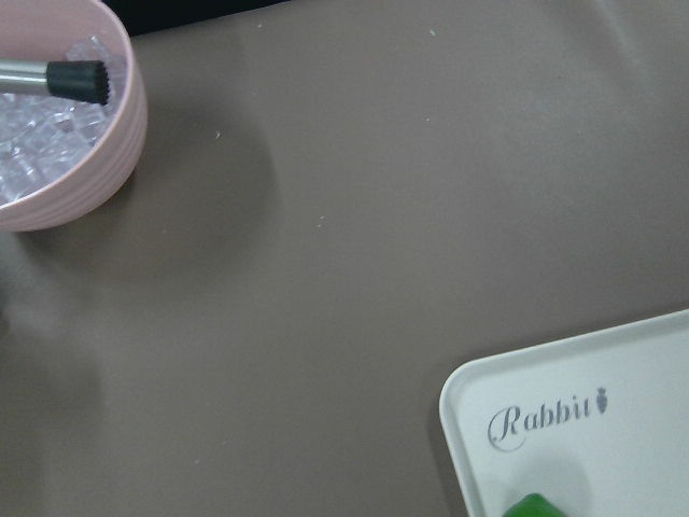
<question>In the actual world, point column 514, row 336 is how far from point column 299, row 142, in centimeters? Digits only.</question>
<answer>23.2</answer>
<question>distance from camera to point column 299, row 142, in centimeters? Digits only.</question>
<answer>42.6</answer>
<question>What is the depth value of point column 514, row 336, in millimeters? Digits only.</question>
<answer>360</answer>
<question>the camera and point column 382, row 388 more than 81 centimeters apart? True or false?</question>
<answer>False.</answer>
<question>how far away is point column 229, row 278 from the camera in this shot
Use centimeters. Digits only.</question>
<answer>38.8</answer>
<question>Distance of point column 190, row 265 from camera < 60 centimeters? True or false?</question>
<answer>True.</answer>
